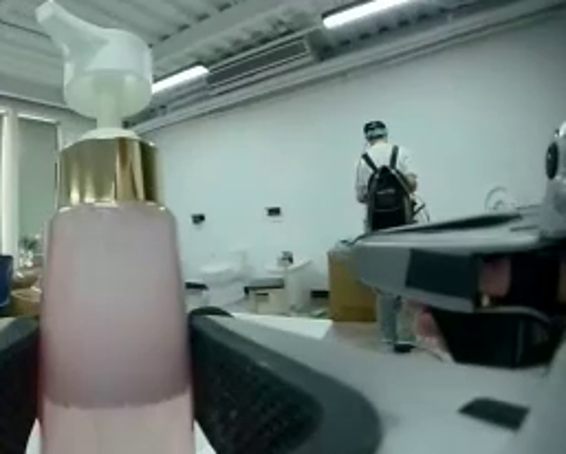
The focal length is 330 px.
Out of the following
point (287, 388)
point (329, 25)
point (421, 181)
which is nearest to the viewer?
point (287, 388)

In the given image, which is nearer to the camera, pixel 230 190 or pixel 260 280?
pixel 260 280

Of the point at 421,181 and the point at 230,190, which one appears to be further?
the point at 230,190

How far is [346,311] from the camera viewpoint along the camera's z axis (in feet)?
11.401

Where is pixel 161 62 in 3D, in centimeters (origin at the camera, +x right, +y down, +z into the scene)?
(-111.9, -167.2, 301.6)

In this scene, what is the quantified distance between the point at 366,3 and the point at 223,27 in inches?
48.29

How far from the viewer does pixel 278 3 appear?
2.521 meters

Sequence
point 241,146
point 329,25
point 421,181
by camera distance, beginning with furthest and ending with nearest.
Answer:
point 241,146
point 421,181
point 329,25

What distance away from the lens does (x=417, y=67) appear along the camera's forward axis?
375.7cm

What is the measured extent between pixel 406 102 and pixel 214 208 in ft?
9.044

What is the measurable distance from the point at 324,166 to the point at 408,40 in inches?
64.91

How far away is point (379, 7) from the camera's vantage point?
2.588m

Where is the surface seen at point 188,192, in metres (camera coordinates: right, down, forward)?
(-1.370, -0.490, 4.949)

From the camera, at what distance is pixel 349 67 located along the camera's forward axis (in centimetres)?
361.7

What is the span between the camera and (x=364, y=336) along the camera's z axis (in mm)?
3075

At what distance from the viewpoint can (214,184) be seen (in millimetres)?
4775

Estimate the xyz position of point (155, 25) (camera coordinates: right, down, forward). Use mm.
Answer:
(-1055, -1903, 2656)

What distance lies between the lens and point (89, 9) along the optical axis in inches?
82.34

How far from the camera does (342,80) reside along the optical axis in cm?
405.3

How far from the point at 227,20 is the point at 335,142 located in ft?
6.517

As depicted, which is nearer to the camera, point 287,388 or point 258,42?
point 287,388

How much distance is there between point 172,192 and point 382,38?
3523 millimetres

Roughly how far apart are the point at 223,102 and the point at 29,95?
2.502 m
